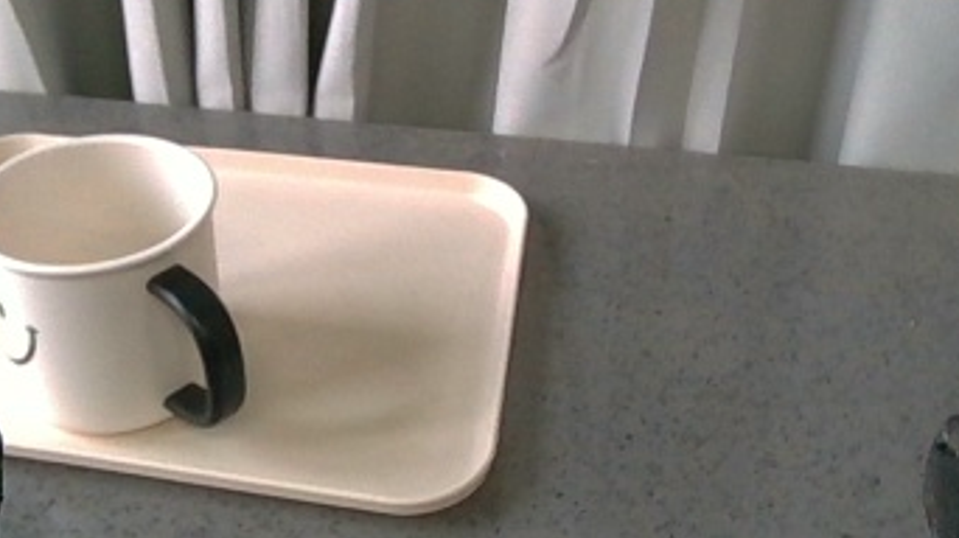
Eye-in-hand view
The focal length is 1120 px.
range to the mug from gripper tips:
392 mm
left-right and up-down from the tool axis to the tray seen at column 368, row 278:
left by 12 mm and down by 228 mm
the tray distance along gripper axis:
360 mm
